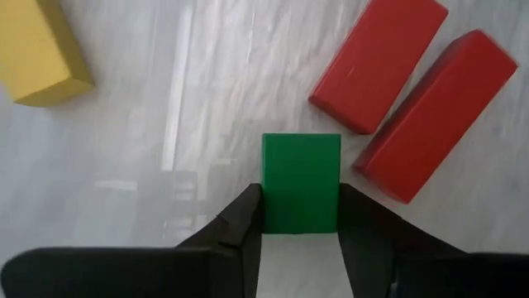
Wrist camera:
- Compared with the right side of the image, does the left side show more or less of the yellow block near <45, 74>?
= more
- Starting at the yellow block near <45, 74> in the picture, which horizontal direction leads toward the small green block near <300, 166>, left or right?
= right
